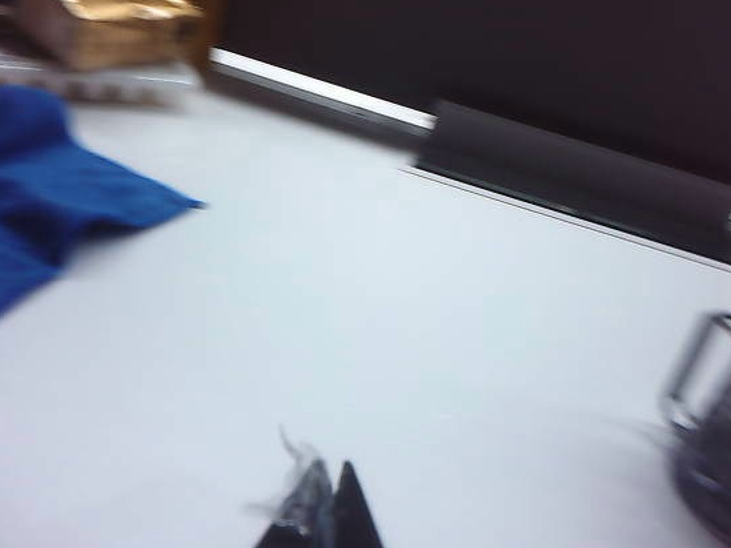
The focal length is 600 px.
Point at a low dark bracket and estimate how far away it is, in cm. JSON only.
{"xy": [577, 176], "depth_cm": 69.9}
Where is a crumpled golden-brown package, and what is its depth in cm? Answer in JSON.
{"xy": [103, 16], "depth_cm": 54.4}
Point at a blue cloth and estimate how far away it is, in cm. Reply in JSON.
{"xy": [29, 208], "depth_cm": 36.8}
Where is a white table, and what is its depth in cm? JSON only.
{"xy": [349, 322], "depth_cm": 39.0}
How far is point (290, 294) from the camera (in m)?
0.400
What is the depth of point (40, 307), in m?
0.333
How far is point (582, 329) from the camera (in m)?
0.450
